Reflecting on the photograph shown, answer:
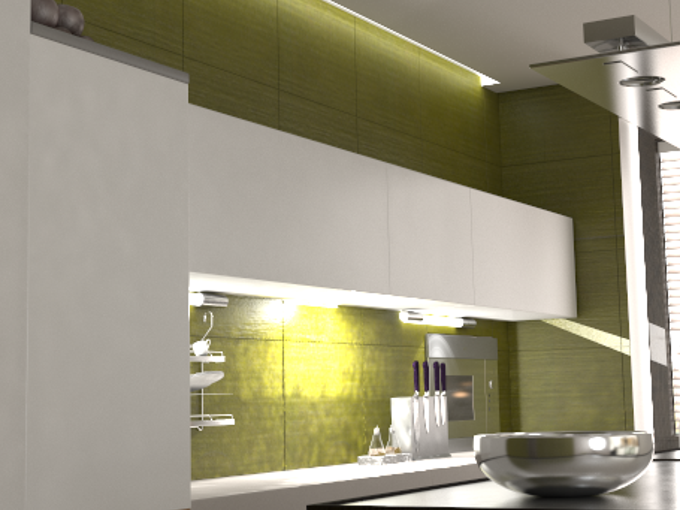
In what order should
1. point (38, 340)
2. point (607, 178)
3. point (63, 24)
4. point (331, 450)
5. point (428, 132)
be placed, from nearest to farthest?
point (38, 340) < point (63, 24) < point (331, 450) < point (428, 132) < point (607, 178)

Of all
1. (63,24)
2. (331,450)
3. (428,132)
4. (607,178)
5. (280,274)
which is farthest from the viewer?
(607,178)

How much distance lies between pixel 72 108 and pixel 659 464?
1.62 m

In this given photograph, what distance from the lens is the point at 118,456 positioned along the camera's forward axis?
2850 mm

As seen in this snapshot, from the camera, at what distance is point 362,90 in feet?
16.0

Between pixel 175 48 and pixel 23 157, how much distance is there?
133 centimetres

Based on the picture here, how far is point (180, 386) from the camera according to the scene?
305cm

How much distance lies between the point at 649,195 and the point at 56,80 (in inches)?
141

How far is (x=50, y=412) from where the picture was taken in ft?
8.79

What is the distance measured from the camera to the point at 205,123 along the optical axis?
3.44 metres

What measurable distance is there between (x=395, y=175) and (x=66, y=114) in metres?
1.73

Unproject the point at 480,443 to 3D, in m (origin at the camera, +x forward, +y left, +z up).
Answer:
(2.27, -0.24, -0.32)

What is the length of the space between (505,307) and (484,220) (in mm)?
357

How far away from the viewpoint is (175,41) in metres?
3.91

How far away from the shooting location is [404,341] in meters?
5.02

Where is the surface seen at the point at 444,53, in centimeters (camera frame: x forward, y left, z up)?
(527, -42, 81)

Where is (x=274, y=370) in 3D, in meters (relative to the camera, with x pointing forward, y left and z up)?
(4.24, 0.21, -0.37)

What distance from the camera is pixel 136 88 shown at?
2.99 meters

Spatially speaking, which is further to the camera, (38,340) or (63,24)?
(63,24)

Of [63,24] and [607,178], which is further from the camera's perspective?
[607,178]

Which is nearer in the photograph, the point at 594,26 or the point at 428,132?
the point at 594,26

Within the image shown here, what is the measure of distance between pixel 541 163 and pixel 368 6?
1544 millimetres

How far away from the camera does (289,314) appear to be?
4.34m
